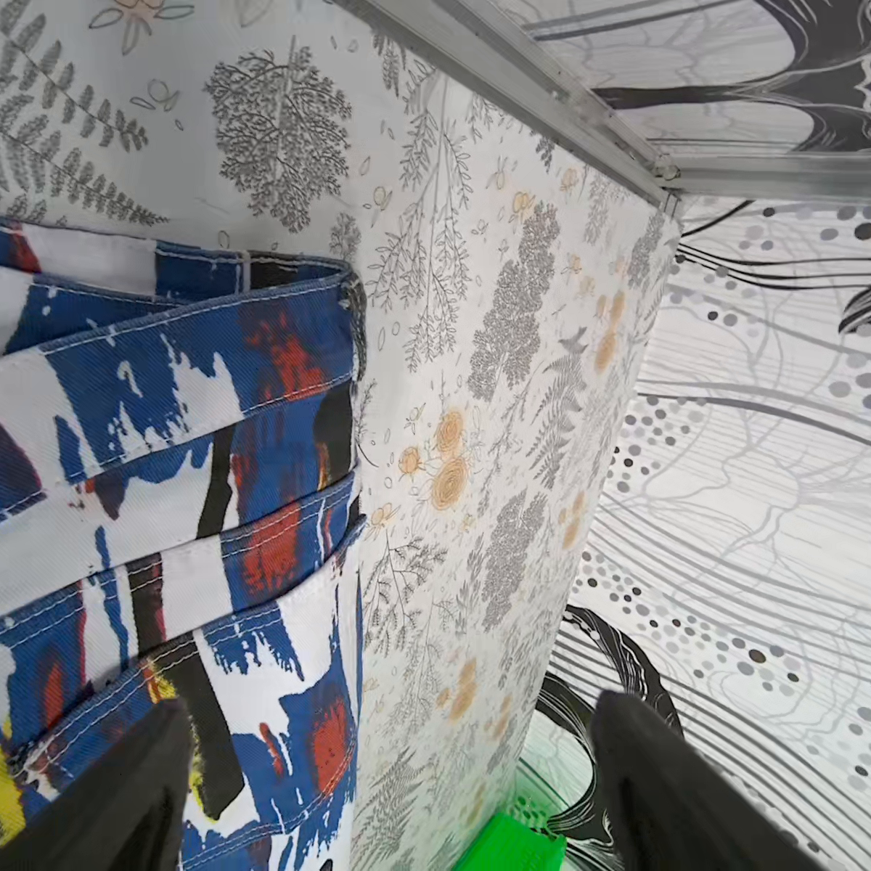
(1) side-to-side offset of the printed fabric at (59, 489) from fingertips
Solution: 9.6 cm left.
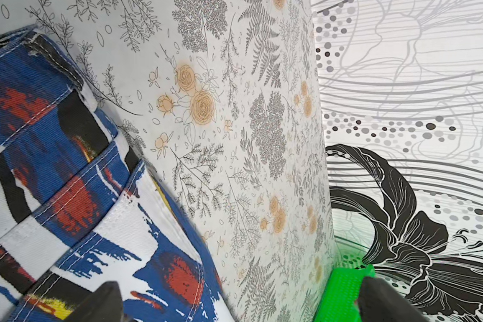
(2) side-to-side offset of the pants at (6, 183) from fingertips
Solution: 14.2 cm left.
